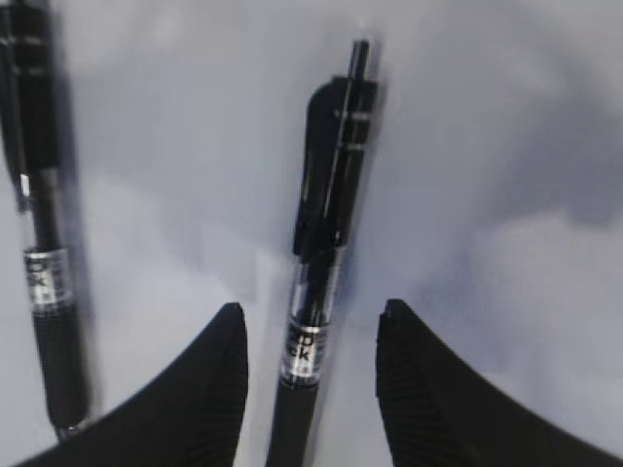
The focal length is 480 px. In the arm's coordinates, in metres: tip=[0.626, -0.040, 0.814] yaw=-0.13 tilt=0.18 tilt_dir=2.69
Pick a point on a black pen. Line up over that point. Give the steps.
Black pen: at (327, 252)
Where the gripper would land: (312, 301)
Error right in the image ≈ 0.004 m
Error up in the image ≈ 0.014 m
Image right, in the arm's axes = (cos(yaw), sin(yaw)) = (cos(-0.13), sin(-0.13)) = (0.992, -0.130)
Image up, in the arm's axes = (-sin(yaw), cos(yaw)) = (0.130, 0.992)
Move = error right · image right + error up · image up = 0.004 · (0.992, -0.130) + 0.014 · (0.130, 0.992) = (0.006, 0.013) m
New position = tip + move = (0.626, -0.040) + (0.006, 0.013) = (0.632, -0.027) m
Distance to move = √(0.006² + 0.013²) = 0.014 m
Already lined up (within 0.02 m)? 0.014 < 0.02, so yes
